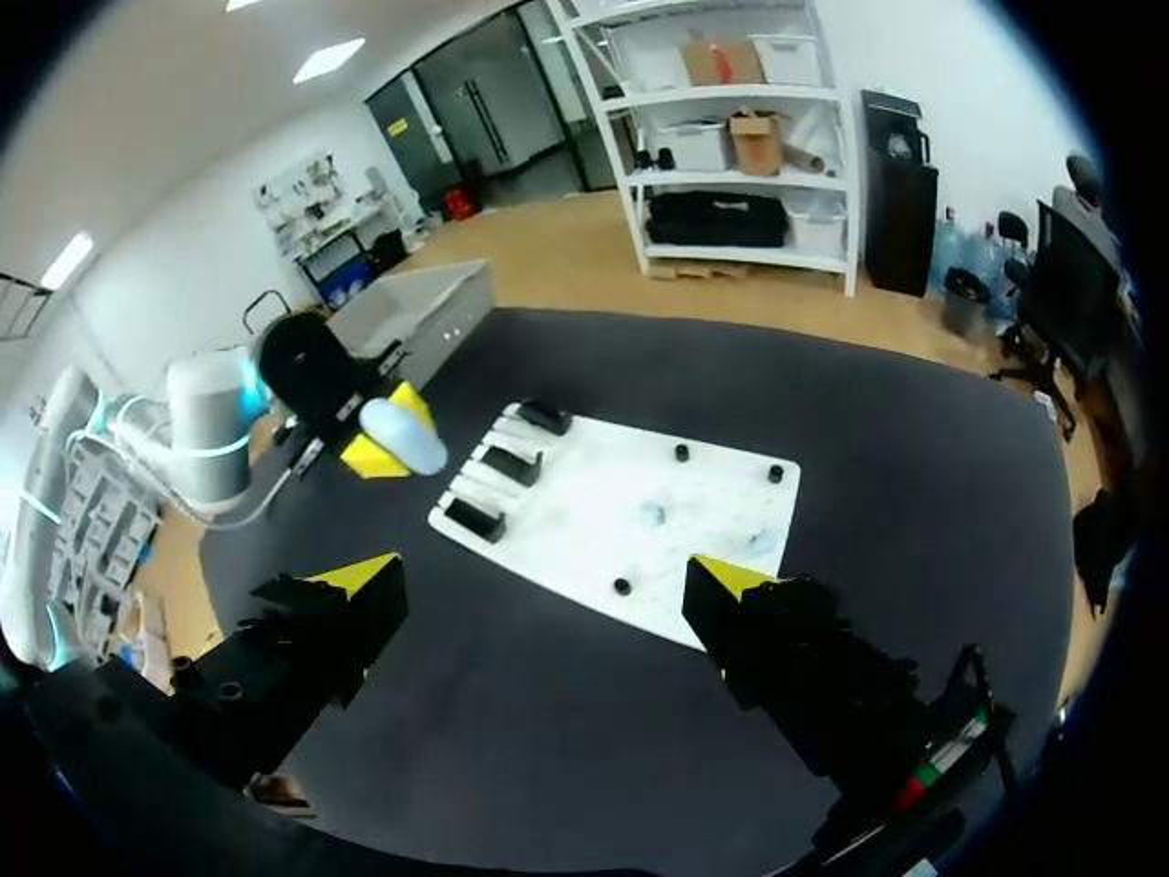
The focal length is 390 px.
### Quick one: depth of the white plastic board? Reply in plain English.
Roughly 11 in from the viewpoint.

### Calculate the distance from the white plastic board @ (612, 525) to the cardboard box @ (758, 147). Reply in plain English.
Approximately 65 in.

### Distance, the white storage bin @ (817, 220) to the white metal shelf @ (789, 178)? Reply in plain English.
It's about 10 in.

